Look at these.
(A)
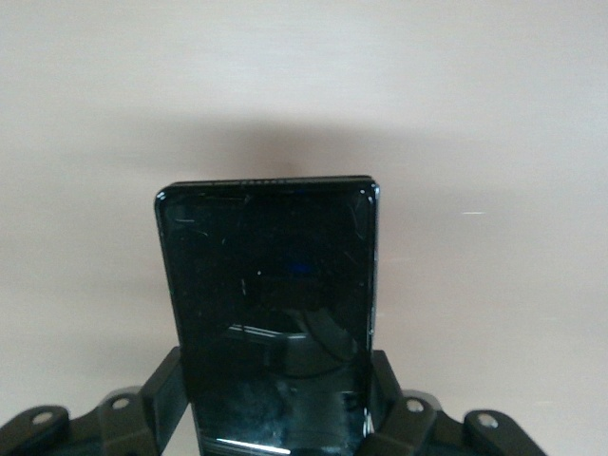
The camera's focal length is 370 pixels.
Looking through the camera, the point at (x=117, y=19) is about 0.195 meters away.
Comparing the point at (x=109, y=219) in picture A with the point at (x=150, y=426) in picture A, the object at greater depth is the point at (x=109, y=219) in picture A.
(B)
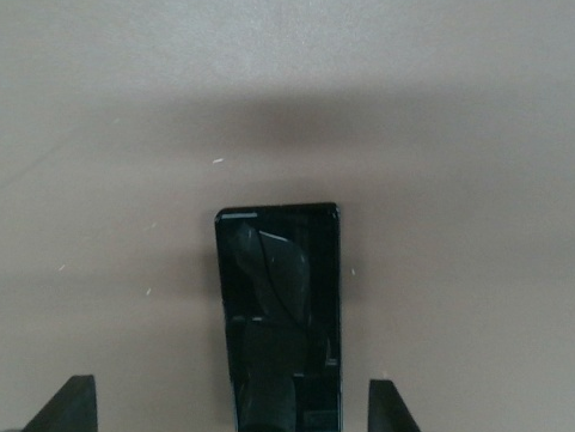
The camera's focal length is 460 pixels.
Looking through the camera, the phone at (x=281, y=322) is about 0.281 meters away.
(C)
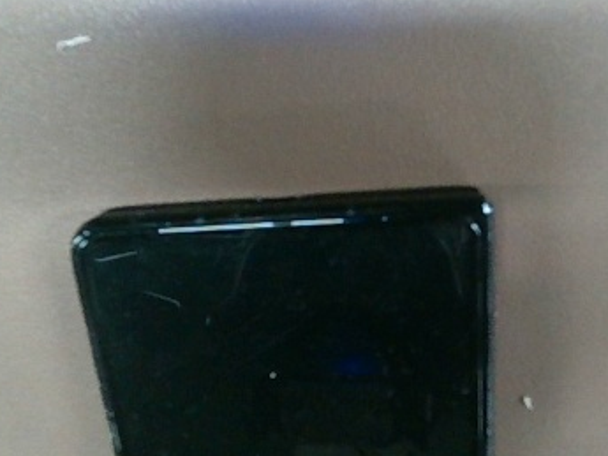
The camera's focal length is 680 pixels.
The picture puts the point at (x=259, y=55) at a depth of 0.116 meters.
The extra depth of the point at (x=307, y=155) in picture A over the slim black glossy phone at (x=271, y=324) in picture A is 0.091 meters.
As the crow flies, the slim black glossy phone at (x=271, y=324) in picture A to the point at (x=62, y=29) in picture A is 0.195 meters.
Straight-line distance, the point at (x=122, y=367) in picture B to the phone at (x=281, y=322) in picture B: 0.113 meters.
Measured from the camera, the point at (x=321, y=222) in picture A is 0.116 meters away.
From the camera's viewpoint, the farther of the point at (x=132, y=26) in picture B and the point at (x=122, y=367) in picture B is the point at (x=122, y=367) in picture B.
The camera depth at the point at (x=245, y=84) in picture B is 0.248 meters.
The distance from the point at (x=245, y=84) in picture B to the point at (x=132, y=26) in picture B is 0.066 meters.
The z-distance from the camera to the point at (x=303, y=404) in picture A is 0.141 meters.
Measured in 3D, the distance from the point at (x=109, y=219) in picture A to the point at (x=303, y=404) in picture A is 0.167 meters.
